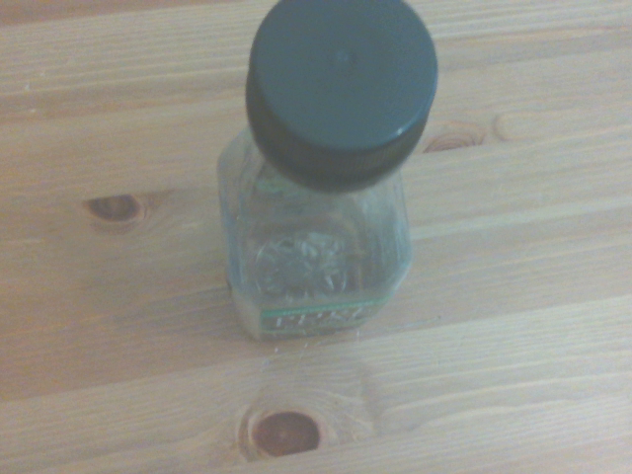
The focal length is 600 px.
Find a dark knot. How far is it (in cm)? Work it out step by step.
Position in the image: (284, 431)
Opposite edges: (254, 439), (317, 427)
Apparent span = √((317 − 254)² + (439 − 427)²) = 64 px
Actual span ≈ 2.9 cm
Distance from the camera = focal length × actual span ÷ apparent span = 600 × 2.9 ÷ 64 = 27.2 cm
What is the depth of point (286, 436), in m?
0.275
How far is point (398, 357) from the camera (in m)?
0.288
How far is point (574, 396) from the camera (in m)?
0.290
